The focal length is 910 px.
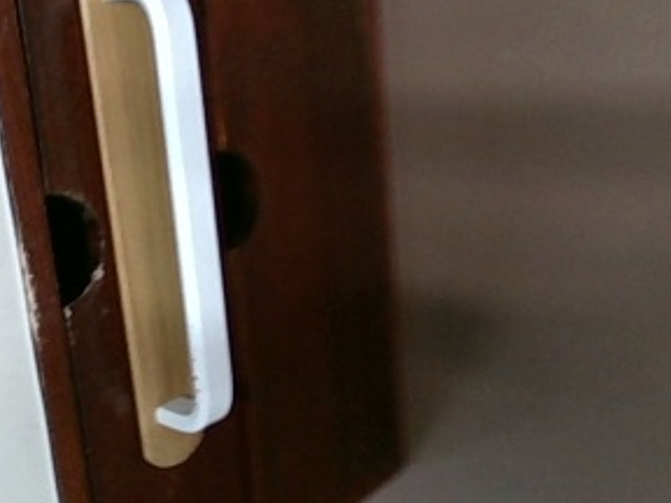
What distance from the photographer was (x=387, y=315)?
46.6cm

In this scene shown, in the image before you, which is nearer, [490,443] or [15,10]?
[15,10]

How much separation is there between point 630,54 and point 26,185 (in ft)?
0.763

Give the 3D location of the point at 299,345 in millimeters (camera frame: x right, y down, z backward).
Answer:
(-18, 43, -416)

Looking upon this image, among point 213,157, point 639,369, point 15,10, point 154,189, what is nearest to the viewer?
point 15,10

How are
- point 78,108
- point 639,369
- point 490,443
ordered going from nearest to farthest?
point 78,108, point 639,369, point 490,443

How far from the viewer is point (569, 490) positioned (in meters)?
0.433

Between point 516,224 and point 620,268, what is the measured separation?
48mm

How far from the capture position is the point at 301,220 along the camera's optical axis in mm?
405

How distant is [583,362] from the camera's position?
41.1cm

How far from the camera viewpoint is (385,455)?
1.593 ft

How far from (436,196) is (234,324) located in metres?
0.119

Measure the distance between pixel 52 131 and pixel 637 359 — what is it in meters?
0.255

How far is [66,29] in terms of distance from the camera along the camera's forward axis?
297mm

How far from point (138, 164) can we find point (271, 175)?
0.078m

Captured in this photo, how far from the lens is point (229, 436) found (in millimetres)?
389

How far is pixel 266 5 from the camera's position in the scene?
37.0 cm

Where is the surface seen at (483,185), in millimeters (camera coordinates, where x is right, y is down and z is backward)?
(65, -30, -417)

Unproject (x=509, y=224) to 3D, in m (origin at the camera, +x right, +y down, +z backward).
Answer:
(0.075, -0.012, -0.415)

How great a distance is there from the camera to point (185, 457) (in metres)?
0.370

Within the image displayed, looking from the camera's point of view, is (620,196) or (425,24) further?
(425,24)

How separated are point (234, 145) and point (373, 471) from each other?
0.670 feet

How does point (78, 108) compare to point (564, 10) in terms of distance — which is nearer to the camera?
point (78, 108)
